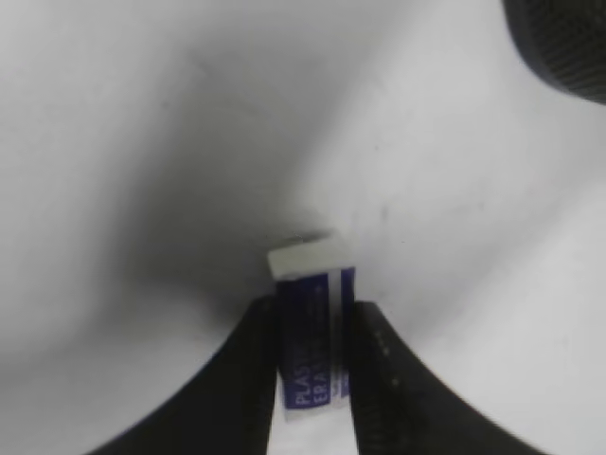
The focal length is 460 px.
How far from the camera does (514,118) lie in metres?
0.13

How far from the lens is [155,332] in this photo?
0.13 m

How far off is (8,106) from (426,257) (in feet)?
0.38

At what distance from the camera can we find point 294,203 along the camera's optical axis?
124 mm

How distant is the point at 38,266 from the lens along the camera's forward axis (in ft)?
0.37

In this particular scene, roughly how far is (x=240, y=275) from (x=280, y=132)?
0.137ft

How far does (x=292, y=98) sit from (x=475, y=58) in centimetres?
4.8

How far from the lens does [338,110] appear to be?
114mm

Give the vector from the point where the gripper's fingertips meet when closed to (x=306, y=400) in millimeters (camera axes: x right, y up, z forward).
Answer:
(-2, -14, 0)

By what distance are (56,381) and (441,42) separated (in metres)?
0.14

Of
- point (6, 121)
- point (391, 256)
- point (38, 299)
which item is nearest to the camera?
point (6, 121)

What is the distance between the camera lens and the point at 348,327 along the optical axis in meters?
0.11

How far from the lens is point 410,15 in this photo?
10.8 cm

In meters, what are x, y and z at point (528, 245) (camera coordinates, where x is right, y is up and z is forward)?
(0.072, -0.011, 0.150)

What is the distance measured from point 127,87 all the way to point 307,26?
4.1cm

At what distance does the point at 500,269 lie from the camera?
0.500 ft

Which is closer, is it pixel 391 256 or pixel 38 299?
pixel 38 299

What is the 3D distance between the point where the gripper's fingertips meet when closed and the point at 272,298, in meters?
0.02

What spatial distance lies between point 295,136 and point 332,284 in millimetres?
37

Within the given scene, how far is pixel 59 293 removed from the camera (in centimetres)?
11.8

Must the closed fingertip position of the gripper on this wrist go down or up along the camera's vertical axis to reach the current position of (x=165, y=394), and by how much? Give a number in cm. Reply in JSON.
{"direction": "down", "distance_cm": 2.0}

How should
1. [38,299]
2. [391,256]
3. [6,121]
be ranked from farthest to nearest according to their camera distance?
[391,256], [38,299], [6,121]

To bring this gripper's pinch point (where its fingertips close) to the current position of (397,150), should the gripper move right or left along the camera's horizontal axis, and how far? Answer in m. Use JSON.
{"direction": "right", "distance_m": 0.022}

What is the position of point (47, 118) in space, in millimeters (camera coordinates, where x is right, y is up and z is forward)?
(-54, 19, 98)

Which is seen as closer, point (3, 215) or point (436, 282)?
point (3, 215)

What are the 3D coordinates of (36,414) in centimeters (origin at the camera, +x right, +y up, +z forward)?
(-7.6, -5.9, 13.4)

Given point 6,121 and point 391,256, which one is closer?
point 6,121
